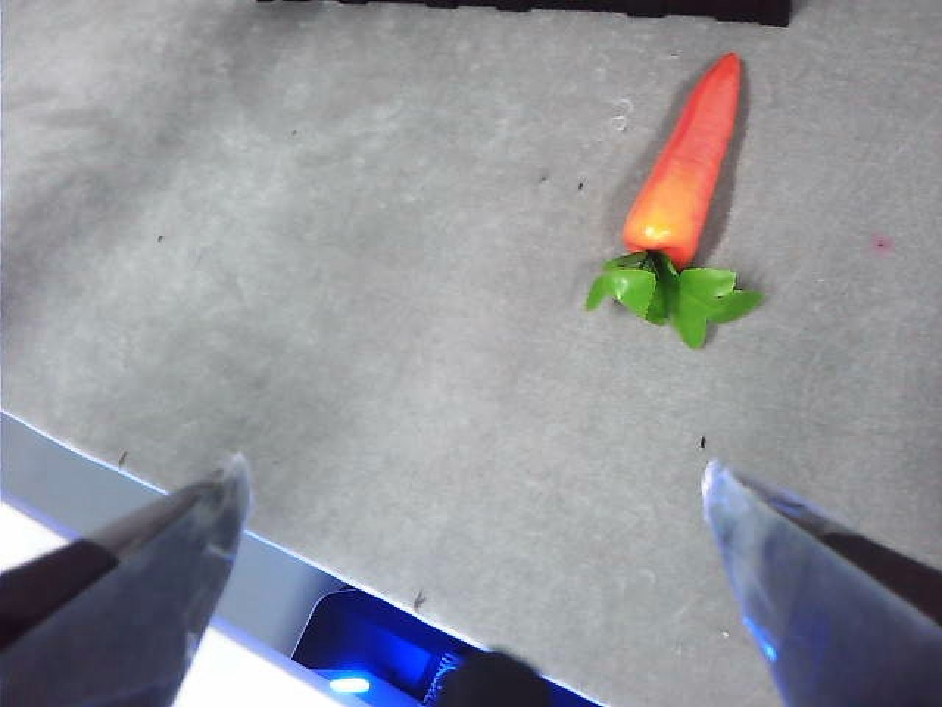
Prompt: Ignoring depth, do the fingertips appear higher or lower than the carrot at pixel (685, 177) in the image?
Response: Lower.

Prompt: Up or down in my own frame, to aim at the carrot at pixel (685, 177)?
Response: Up.

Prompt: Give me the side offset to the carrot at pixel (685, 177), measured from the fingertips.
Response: Right: 10.4 centimeters.

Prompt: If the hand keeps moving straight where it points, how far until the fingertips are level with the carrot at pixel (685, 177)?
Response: About 23.4 centimeters.

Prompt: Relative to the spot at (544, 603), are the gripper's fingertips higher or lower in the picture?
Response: Higher.

